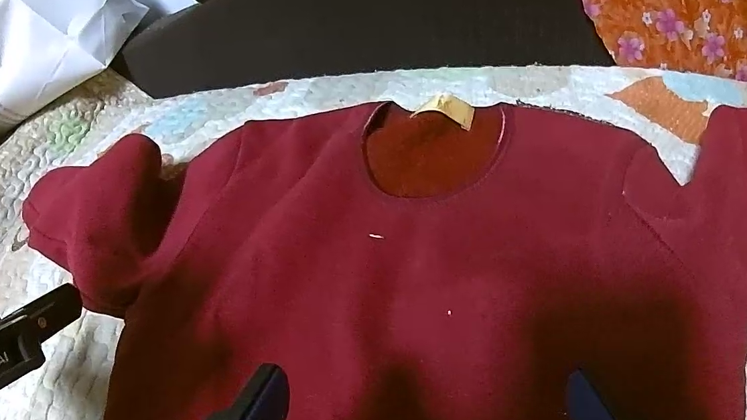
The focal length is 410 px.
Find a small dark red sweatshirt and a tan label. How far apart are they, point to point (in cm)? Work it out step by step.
Small dark red sweatshirt: at (418, 294), depth: about 20.7 cm
Tan label: at (445, 111), depth: about 27.2 cm
Difference in the image plane: about 12.1 cm
Depth difference = 27.2 - 20.7 = 6.5 cm
Total distance = sqrt(difference in the image plane^2 + depth difference^2) = sqrt(12.1^2 + 6.5^2) = 13.7 cm
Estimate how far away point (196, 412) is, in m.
0.181
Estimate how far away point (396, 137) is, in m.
0.275
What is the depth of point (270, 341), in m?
0.201
